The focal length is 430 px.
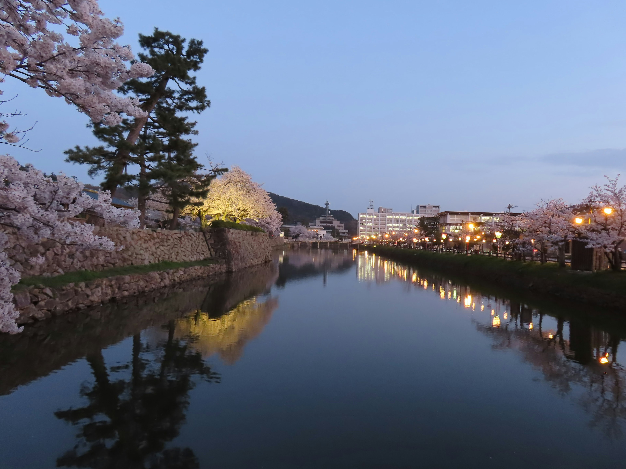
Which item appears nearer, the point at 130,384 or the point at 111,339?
the point at 130,384

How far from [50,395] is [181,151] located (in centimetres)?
1269

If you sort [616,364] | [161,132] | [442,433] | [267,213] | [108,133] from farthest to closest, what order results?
[267,213], [161,132], [108,133], [616,364], [442,433]

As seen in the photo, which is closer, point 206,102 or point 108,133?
point 108,133

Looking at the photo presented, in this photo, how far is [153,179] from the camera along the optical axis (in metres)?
15.3

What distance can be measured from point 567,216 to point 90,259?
20744 mm

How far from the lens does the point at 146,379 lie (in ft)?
21.6

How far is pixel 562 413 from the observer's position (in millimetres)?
5844

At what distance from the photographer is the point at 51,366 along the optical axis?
6949mm

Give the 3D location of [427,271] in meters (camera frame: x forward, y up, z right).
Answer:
(34.91, -3.04, 9.38)

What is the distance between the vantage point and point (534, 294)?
765 inches

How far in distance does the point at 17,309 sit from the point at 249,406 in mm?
5993

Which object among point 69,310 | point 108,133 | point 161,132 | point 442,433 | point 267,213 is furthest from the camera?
point 267,213

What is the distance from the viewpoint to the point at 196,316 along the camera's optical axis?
11.7 m

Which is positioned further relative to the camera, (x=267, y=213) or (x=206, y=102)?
(x=267, y=213)

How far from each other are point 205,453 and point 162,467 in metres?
0.46

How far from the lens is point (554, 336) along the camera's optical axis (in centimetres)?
1078

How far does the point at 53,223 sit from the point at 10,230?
7.20 meters

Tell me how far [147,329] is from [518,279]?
19231mm

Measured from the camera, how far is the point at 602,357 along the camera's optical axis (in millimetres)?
8805

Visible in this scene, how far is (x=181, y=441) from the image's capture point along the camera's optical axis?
15.3ft

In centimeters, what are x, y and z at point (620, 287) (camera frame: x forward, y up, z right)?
(1477, -184, 1067)

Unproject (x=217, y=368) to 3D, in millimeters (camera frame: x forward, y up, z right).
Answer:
(7301, -2300, -1643)
